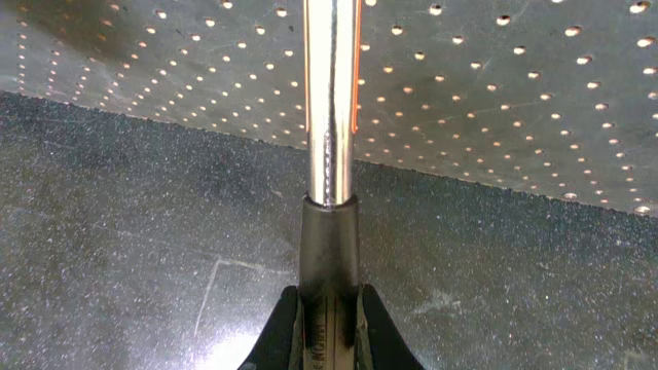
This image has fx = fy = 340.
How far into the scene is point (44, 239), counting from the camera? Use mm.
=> about 274 mm
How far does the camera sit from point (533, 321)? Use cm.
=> about 24.0 cm
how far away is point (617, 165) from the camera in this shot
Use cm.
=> about 20.4 cm
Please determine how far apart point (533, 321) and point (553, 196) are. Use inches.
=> about 3.8 in
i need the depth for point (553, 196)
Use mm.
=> about 261 mm
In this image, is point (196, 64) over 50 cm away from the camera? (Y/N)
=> N
